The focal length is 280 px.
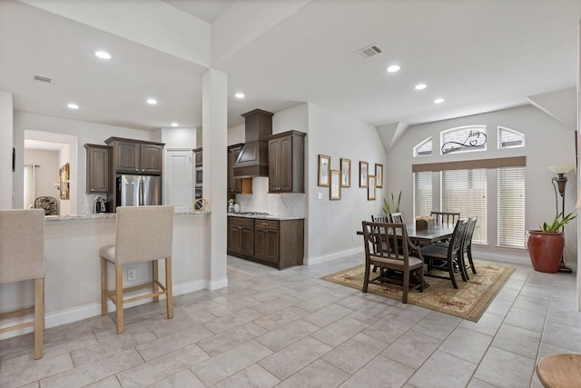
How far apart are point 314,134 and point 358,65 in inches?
68.7

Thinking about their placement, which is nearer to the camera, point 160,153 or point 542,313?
point 542,313

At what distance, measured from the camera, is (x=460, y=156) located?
19.9 ft

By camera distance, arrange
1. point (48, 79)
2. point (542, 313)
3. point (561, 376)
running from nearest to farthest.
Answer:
point (561, 376), point (542, 313), point (48, 79)

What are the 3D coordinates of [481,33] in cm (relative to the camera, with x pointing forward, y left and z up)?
(290, -197, 166)

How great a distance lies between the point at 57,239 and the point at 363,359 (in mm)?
2969

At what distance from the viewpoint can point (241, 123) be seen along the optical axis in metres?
6.56

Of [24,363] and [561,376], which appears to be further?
[24,363]

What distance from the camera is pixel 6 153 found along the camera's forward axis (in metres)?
4.54

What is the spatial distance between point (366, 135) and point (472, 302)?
426 centimetres

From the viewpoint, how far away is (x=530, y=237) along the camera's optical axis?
15.4 feet

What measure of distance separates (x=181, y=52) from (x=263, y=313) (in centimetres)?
320

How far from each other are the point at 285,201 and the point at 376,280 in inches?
94.8

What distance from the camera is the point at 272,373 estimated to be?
1.97 metres

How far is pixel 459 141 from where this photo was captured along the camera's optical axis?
614 centimetres

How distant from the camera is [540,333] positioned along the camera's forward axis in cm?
255

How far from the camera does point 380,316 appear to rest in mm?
2914

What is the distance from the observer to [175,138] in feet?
23.7

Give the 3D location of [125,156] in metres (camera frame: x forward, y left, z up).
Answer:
(6.37, 3.73, 0.84)

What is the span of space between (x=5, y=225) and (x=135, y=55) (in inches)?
89.5

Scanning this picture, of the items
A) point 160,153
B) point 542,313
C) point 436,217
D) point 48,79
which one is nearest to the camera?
point 542,313

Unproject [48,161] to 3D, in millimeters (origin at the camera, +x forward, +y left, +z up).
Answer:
(8961, 7712, 1042)

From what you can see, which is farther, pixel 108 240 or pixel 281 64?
pixel 281 64
